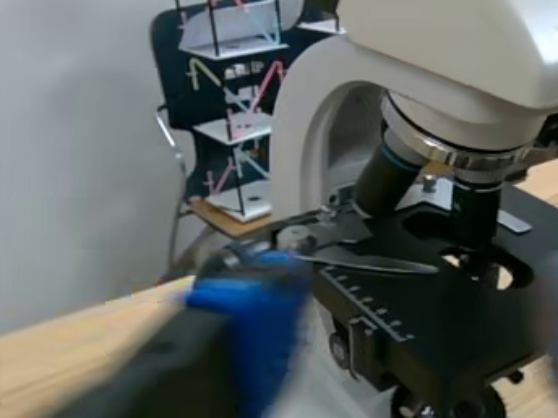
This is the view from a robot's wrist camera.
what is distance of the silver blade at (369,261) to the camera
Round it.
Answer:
About 29 centimeters.
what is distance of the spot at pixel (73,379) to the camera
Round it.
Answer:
About 52 centimeters.
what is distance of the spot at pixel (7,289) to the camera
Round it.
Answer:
About 139 centimeters.
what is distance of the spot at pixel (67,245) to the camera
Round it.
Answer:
About 147 centimeters.
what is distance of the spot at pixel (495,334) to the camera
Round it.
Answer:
About 24 centimeters.
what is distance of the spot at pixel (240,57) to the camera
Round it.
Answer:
About 130 centimeters.
